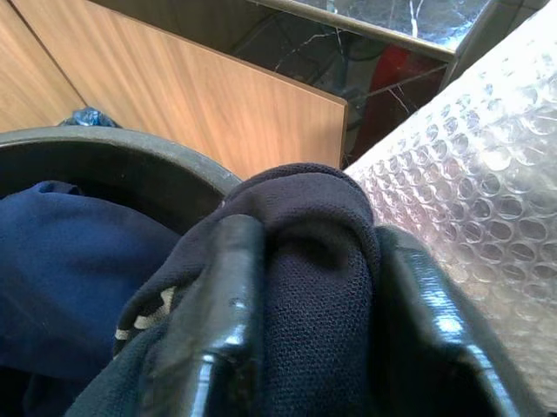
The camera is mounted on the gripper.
Operator: Looking at this photo, is the navy garment at <62, 261> farther from the camera than the point at <247, 293>? Format: JSON
Robot: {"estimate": true}
Operator: Looking at this photo, is the point at <392, 23> farther from the camera than the point at <34, 213>? Format: JSON
Robot: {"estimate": true}
Operator: Looking at this photo, is the point at <4, 122> farther from the camera than the point at <117, 294>? Format: JSON
Robot: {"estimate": true}
Operator: Looking at this photo, is the point at <217, 95> farther from the camera than the point at <470, 315>? Format: JSON
Robot: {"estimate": true}
Operator: Tell me how far it is between the point at <392, 23> and the navy garment at <62, 261>. Give it in inches. Format: JSON
Robot: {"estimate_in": 12.5}
